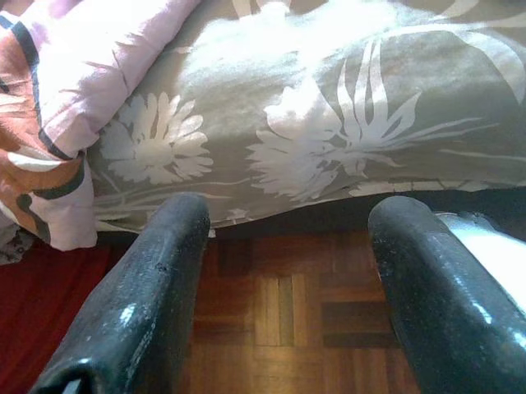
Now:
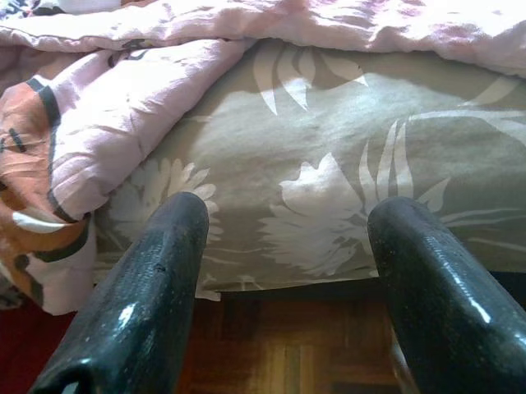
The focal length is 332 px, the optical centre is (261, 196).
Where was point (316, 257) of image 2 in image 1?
[301, 182]
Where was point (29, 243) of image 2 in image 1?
[28, 182]
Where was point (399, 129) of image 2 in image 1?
[374, 47]
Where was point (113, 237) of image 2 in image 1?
[107, 178]
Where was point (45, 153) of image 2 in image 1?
[29, 93]
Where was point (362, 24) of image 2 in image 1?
out of view
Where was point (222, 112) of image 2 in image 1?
[203, 42]
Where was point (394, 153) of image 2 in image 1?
[370, 71]
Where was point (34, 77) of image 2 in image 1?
[1, 14]
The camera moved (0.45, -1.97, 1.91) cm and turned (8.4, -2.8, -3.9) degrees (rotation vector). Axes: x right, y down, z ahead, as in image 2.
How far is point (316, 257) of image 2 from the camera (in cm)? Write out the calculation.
Same point in image 1: (301, 182)
Lens distortion: small
Corrected for the turn = (301, 182) rotated by (-8.4, 2.8, 3.9) degrees = (317, 234)
Disparity in y = 234 − 257 = -23 px
Pixels from centre = 234 − 196 = 38 px
Depth = (focal length × move down − pixels from centre × move ahead) ÷ disparity = (332 × (-1.97) − 38 × 1.91) ÷ (-23) = (-654.04 − 72.58) ÷ (-23) = -726.62 ÷ (-23) = 31.6 cm
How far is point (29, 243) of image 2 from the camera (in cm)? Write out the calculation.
Same point in image 1: (28, 182)
Lens distortion: small
Corrected for the turn = (28, 182) rotated by (-8.4, 2.8, 3.9) degrees = (51, 216)
Disparity in y = 216 − 243 = -27 px
Pixels from centre = 216 − 196 = 20 px
Depth = (focal length × move down − pixels from centre × move ahead) ÷ disparity = (332 × (-1.97) − 20 × 1.91) ÷ (-27) = (-654.04 − 38.2) ÷ (-27) = -692.24 ÷ (-27) = 25.6 cm
